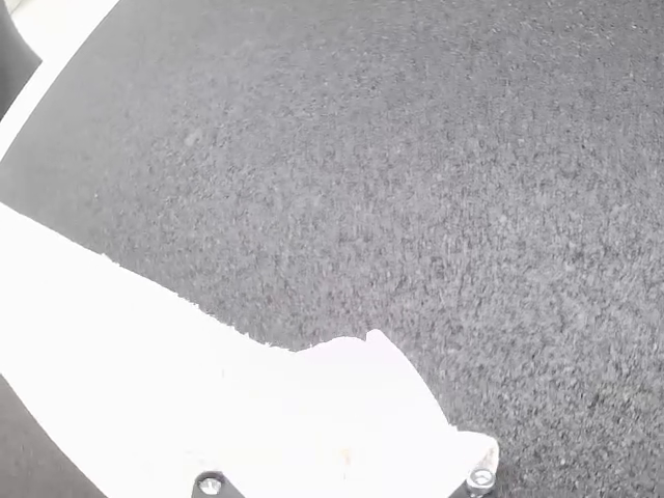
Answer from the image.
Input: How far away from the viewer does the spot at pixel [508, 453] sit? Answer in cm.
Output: 18.9 centimeters
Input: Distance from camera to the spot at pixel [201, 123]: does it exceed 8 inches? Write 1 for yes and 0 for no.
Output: 1
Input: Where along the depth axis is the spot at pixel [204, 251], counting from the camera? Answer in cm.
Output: 31.6 centimeters
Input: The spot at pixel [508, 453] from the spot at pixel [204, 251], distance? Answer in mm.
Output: 201 millimeters
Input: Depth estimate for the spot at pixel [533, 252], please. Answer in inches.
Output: 8.8 inches
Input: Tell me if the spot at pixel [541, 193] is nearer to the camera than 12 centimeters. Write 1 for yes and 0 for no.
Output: 0
